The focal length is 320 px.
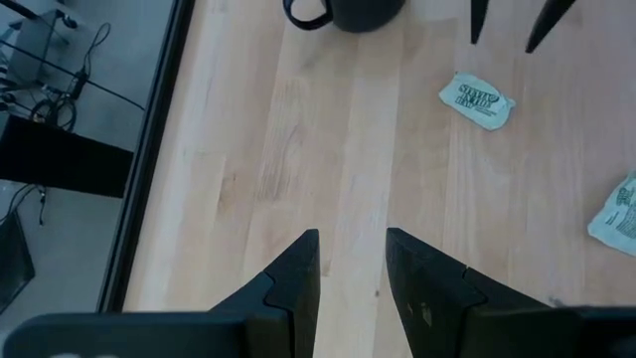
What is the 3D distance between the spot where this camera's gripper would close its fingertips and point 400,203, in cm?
18.3

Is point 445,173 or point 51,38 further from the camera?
point 51,38

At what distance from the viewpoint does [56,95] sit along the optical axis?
7.737 feet

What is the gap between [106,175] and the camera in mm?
1431

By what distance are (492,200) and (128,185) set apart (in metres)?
0.41

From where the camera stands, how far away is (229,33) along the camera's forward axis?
0.42 metres

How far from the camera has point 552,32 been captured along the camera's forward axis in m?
0.27

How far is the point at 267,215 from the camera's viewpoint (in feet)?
1.09

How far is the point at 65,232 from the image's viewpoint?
1.88 m

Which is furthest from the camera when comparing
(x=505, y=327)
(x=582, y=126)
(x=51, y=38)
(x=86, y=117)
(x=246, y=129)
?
(x=51, y=38)

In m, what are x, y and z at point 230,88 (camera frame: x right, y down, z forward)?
(-0.112, -0.117, 0.396)

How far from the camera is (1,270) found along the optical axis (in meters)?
2.04

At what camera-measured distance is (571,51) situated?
0.841 ft

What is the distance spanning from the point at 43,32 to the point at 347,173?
346.4 cm

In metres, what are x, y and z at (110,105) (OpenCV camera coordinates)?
(-1.365, -0.499, 2.071)

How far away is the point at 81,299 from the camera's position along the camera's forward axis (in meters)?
1.69

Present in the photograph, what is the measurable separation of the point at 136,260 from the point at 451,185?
36.8cm

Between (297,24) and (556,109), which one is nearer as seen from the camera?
(556,109)

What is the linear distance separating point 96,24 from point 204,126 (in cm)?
275.2

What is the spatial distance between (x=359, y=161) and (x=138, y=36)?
7.909 ft

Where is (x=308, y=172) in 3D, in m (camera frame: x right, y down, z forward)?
(-0.012, -0.010, 0.325)

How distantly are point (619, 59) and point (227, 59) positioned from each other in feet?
1.28

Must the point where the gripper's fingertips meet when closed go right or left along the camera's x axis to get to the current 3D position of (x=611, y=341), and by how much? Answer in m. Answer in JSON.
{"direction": "right", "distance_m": 0.022}

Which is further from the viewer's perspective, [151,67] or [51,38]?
[51,38]

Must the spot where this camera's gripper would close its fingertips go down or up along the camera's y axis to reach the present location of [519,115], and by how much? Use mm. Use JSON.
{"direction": "up", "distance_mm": 74}

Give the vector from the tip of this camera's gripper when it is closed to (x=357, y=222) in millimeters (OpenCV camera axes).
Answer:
(23, 17, 184)

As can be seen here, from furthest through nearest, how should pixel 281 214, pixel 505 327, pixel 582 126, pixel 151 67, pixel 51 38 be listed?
pixel 51 38 → pixel 151 67 → pixel 281 214 → pixel 582 126 → pixel 505 327
